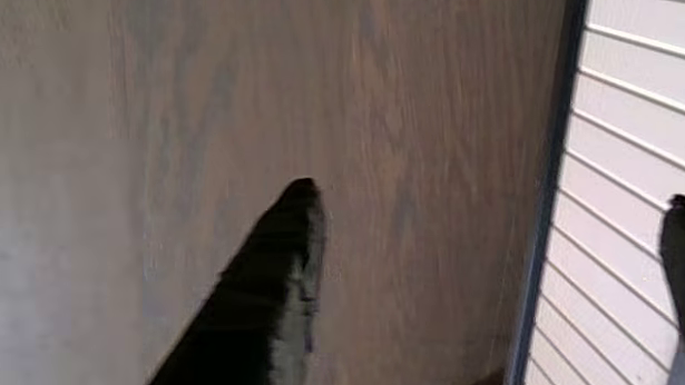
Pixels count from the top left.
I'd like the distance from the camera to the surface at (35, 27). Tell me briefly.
41.8 cm from the camera.
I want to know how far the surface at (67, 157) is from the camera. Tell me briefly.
The depth is 44.4 cm.
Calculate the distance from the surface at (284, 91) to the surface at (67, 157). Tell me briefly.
My estimate is 13.1 cm.
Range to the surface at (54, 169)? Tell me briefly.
It's roughly 44.5 cm from the lens.
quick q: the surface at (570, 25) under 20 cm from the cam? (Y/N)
N
